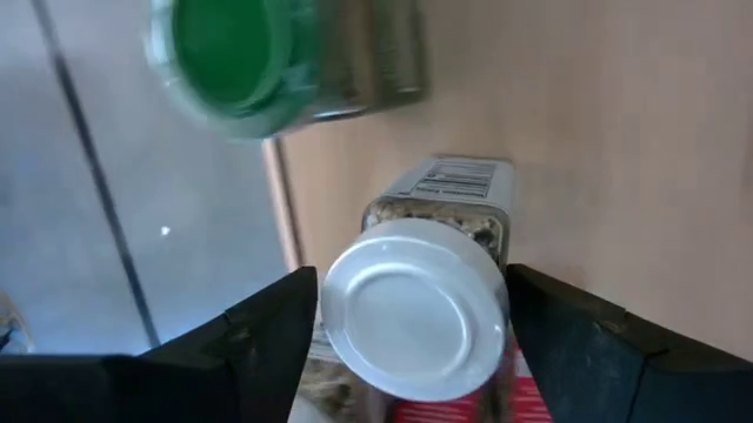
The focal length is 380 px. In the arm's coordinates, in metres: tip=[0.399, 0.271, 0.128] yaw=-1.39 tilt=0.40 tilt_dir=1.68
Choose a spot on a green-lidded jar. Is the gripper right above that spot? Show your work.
Green-lidded jar: at (235, 53)
Where the gripper would land: (414, 281)
Offset right in the image ≈ -0.030 m
Offset up in the image ≈ 0.059 m
Image right, in the arm's axes = (cos(yaw), sin(yaw)) = (cos(-1.39), sin(-1.39)) = (0.180, -0.984)
Image up, in the arm's axes = (-sin(yaw), cos(yaw)) = (0.984, 0.180)
Move = offset right × image right + offset up × image up = -0.030 × (0.180, -0.984) + 0.059 × (0.984, 0.180) = (0.053, 0.040) m
New position = tip + move = (0.399, 0.271) + (0.053, 0.040) = (0.452, 0.311) m
Distance to move = √(0.053² + 0.040²) = 0.066 m
Lined up (within 0.02 m)? 0.066 ≥ 0.02, so no
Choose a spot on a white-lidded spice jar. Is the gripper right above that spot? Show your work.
White-lidded spice jar: at (411, 311)
Where the gripper would land: (414, 281)
Offset right in the image ≈ 0.007 m
Offset up in the image ≈ 0.007 m (measured in the arm's xy plane; from this camera angle, the point appears below the landing spot)
Image right, in the arm's axes = (cos(yaw), sin(yaw)) = (cos(-1.39), sin(-1.39)) = (0.180, -0.984)
Image up, in the arm's axes = (-sin(yaw), cos(yaw)) = (0.984, 0.180)
Move = offset right × image right + offset up × image up = 0.007 × (0.180, -0.984) + 0.007 × (0.984, 0.180) = (0.008, -0.006) m
New position = tip + move = (0.399, 0.271) + (0.008, -0.006) = (0.407, 0.265) m
Distance to move = √(0.008² + (-0.006)²) = 0.010 m
Lined up (within 0.02 m)? 0.010 < 0.02, so yes
